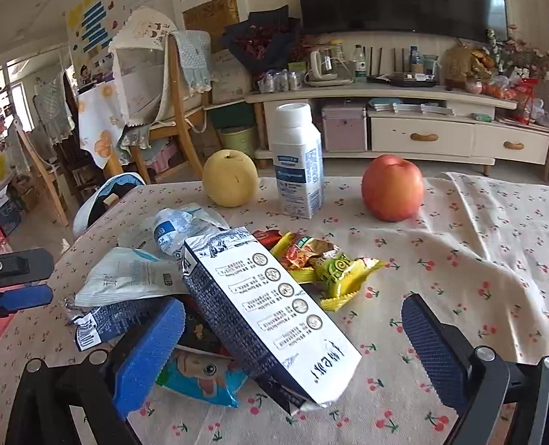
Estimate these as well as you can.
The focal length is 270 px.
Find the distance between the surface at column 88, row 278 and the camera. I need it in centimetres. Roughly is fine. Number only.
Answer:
16
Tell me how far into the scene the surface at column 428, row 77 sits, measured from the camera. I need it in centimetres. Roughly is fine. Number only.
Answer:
109
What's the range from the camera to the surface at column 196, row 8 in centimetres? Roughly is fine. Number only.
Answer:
131
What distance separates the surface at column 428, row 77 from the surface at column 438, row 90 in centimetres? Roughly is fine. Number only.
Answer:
12
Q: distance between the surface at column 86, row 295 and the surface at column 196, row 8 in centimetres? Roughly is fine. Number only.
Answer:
191
